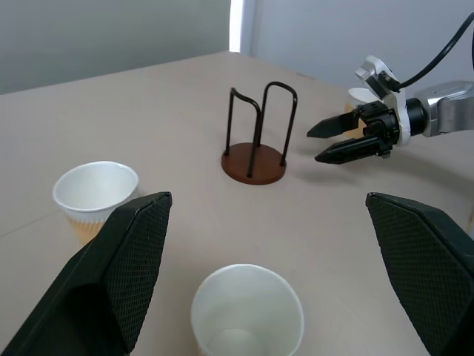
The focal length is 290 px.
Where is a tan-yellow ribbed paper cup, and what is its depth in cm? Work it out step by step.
Pixel: (87, 192)
Opposite edges: (67, 216), (122, 164)
Span in the image = √((122 − 67)² + (216 − 164)²) = 76 px
Physical span ≈ 7.0 cm
Distance = focal length × physical span / span in the image = 290 × 7.0 / 76 = 26.7 cm
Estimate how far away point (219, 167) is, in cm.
43.5
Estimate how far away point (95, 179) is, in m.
0.283
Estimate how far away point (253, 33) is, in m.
1.009
